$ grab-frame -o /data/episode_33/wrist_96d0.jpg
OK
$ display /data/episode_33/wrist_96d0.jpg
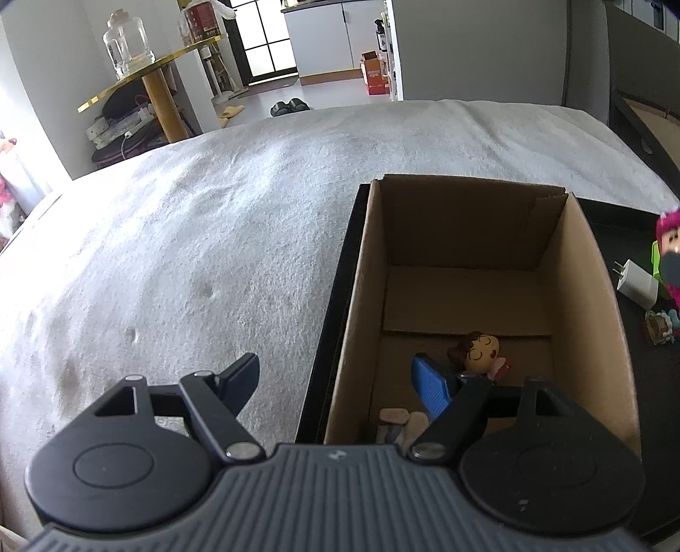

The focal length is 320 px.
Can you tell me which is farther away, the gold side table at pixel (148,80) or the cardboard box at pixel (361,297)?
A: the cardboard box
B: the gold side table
B: the gold side table
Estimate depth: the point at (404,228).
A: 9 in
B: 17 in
A: 9 in
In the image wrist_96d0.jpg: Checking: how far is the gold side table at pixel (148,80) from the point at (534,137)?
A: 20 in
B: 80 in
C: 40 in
C: 40 in
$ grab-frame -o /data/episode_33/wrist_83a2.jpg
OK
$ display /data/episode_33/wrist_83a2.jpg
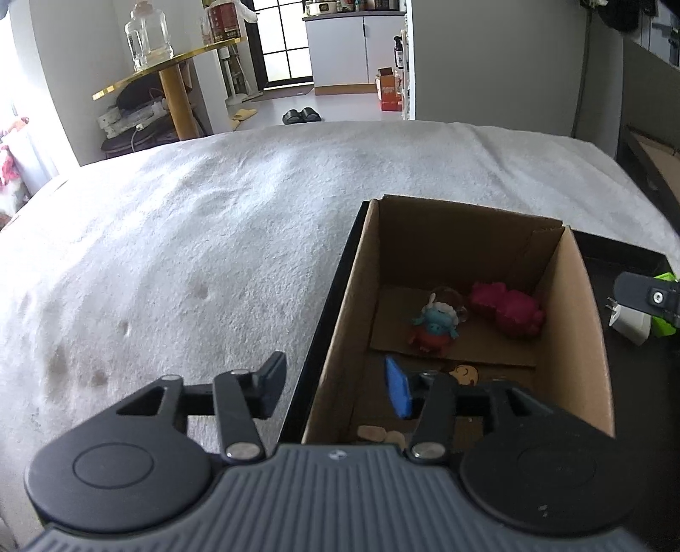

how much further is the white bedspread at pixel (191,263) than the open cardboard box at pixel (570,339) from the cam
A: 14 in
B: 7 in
B: 7 in
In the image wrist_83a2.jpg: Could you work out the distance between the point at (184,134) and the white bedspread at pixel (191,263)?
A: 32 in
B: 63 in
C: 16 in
A: 32 in
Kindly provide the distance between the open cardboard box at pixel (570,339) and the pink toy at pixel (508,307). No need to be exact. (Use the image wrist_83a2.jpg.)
2 in
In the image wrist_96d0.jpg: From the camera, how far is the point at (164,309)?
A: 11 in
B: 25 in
A: 11 in
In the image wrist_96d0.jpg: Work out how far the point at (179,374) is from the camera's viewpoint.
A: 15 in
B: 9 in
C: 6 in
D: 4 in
B: 9 in
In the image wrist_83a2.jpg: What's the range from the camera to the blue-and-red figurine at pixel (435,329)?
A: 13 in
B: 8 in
B: 8 in
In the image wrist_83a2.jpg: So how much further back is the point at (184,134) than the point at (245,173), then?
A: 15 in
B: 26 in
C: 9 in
A: 15 in
